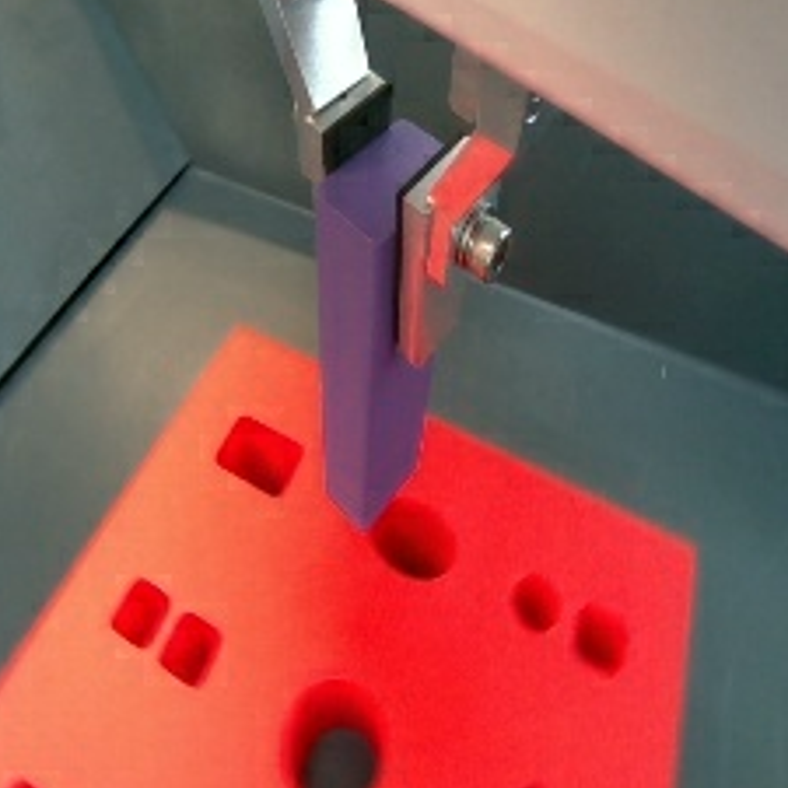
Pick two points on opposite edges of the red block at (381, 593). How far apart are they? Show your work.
True size ≈ 25.3 cm
Edges: (57, 593), (691, 593)
Size in the image = 691 - 57 = 634 px
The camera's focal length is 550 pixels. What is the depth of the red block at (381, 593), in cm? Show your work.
Depth = focal length · true size / size in the image = 550 · 25.3 / 634 = 21.9 cm
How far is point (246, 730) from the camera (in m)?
0.19
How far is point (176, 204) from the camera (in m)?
0.42
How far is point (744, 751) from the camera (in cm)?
23.2
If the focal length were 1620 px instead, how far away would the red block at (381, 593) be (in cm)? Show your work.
Depth = focal length · true size / size in the image = 1620 · 25.3 / 634 = 64.6 cm
